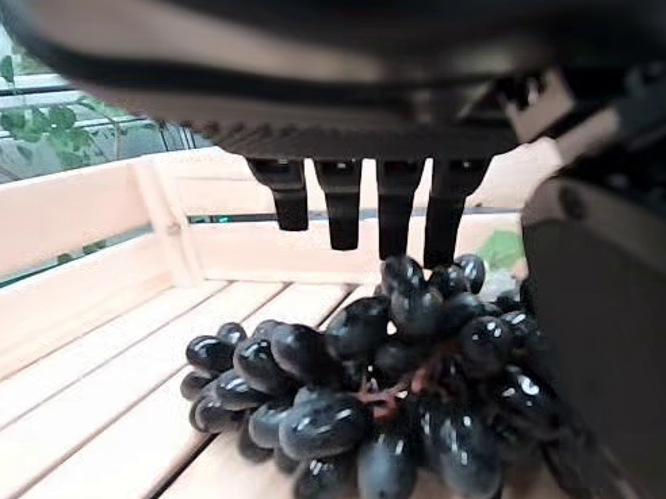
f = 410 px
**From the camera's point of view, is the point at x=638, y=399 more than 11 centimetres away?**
No

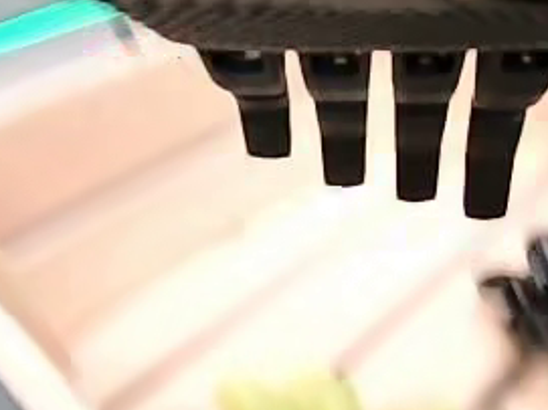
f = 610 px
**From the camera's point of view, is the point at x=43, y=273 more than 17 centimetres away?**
Yes

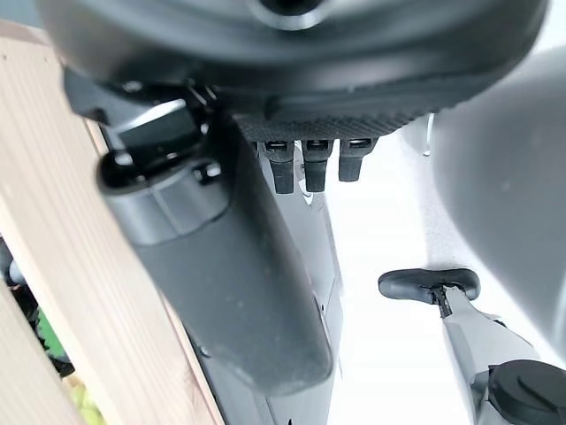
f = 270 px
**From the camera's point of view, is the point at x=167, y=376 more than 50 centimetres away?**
No

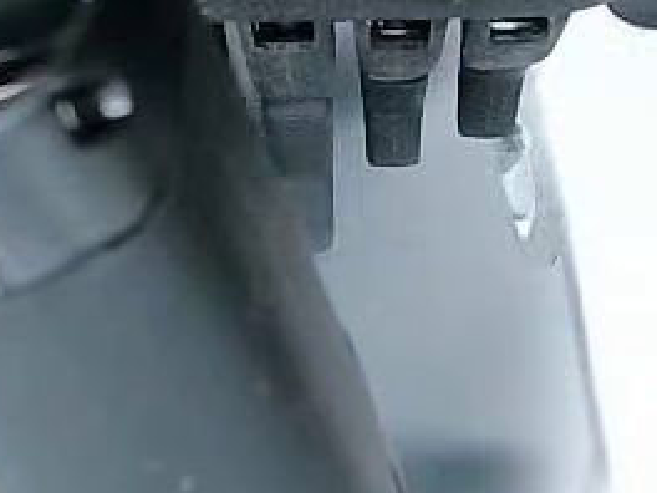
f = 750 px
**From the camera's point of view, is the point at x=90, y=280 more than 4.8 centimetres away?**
Yes

